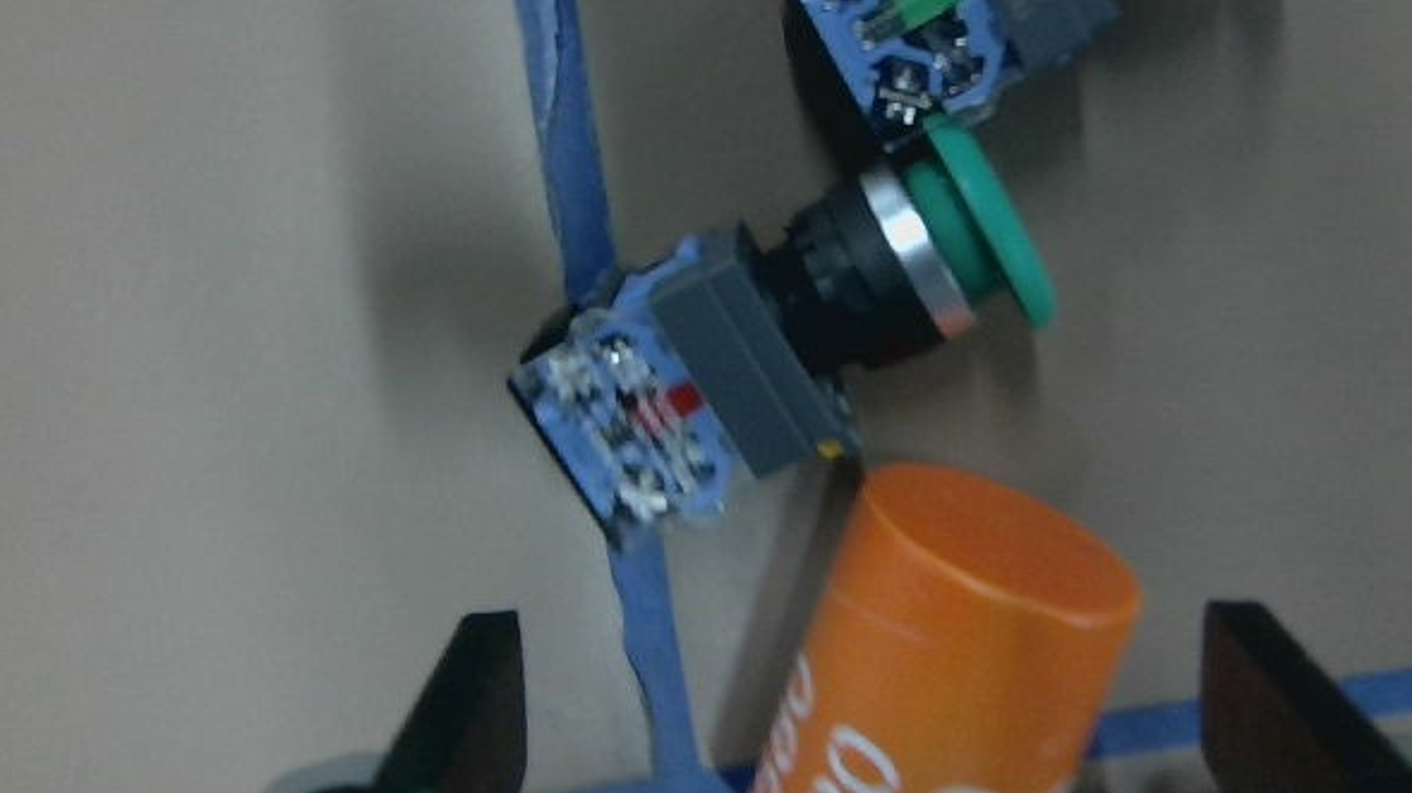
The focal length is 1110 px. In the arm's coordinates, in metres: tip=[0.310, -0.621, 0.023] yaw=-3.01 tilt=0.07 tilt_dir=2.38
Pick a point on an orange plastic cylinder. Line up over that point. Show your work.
Orange plastic cylinder: at (950, 636)
Where the gripper would land: (847, 607)
Offset right in the picture ≈ 0.014 m
Offset up in the picture ≈ 0.000 m
Picture right, in the arm's axes = (cos(yaw), sin(yaw)) = (cos(-3.01), sin(-3.01)) = (-0.991, -0.131)
Picture up, in the arm's axes = (-sin(yaw), cos(yaw)) = (0.131, -0.991)
Move = offset right × picture right + offset up × picture up = 0.014 × (-0.991, -0.131) + 0.000 × (0.131, -0.991) = (-0.014, -0.002) m
Goal = tip + move = (0.310, -0.621) + (-0.014, -0.002) = (0.296, -0.623) m
Distance to move = √((-0.014)² + (-0.002)²) = 0.014 m
Lined up already (within 0.02 m)? 0.014 < 0.02, so yes
